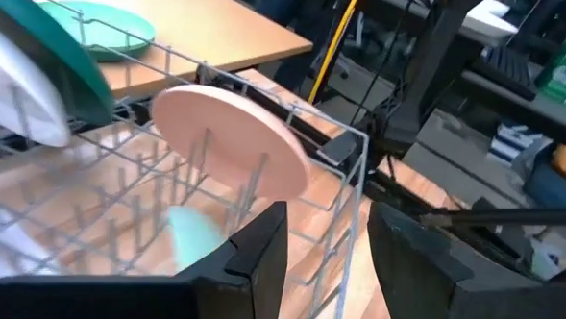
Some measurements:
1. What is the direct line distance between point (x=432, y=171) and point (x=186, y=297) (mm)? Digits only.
2553
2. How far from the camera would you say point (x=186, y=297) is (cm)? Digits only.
3.5
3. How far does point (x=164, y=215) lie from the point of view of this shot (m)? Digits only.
0.434
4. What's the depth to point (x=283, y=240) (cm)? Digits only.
9.2
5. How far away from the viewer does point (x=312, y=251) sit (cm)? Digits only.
46.4
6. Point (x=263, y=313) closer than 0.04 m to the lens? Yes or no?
No
